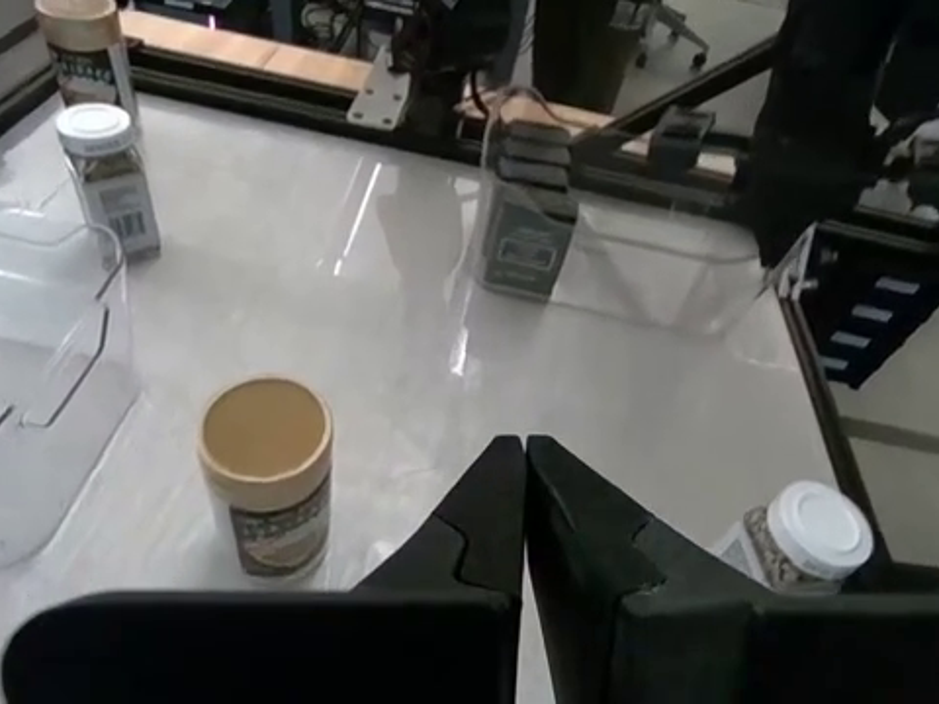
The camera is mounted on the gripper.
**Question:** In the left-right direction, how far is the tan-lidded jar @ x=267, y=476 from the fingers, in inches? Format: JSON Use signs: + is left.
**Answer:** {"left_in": 3.9}

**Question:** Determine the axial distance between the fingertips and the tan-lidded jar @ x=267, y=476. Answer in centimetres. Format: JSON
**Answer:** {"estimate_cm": 14.8}

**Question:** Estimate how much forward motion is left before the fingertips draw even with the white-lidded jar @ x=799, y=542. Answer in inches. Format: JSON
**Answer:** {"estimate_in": 5.7}

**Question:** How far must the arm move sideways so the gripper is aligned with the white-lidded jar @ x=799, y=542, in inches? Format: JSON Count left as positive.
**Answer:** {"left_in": -5.5}

